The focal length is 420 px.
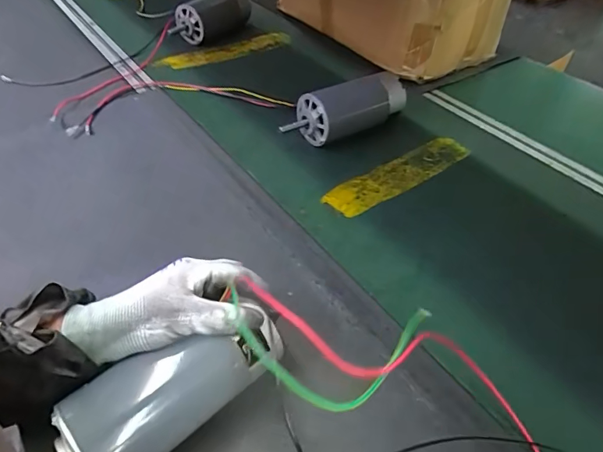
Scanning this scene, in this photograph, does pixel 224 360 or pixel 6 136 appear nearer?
pixel 224 360

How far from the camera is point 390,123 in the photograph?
2.309 ft

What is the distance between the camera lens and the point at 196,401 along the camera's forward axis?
0.34 m

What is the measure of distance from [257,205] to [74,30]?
0.76 metres

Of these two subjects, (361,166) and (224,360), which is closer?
(224,360)

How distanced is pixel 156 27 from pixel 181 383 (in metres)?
0.91

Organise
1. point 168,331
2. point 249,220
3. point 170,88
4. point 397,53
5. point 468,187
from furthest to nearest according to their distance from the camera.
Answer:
point 397,53 → point 170,88 → point 468,187 → point 249,220 → point 168,331

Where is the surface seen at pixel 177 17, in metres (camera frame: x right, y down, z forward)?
(-0.271, -0.457, 0.927)

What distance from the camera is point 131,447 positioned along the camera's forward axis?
31.5 centimetres

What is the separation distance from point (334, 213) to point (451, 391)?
0.849 feet

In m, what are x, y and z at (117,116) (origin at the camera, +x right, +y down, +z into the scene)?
(-0.304, -0.181, 0.701)

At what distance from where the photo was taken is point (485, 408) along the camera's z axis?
1.269ft

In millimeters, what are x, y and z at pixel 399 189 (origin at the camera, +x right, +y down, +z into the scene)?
(143, -53, 619)

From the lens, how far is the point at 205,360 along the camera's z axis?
1.112 feet

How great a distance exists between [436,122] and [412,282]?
1.226ft

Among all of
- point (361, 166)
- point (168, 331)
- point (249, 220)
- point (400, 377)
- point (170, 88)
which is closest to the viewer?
point (168, 331)

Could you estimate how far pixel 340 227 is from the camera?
0.54 m

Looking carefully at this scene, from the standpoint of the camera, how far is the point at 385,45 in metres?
1.10

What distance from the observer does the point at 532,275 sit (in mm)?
597

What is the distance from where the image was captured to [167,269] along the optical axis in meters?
0.35

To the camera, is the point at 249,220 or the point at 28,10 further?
the point at 28,10

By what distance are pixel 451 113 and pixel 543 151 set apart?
0.556ft

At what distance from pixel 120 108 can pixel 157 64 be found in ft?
0.66
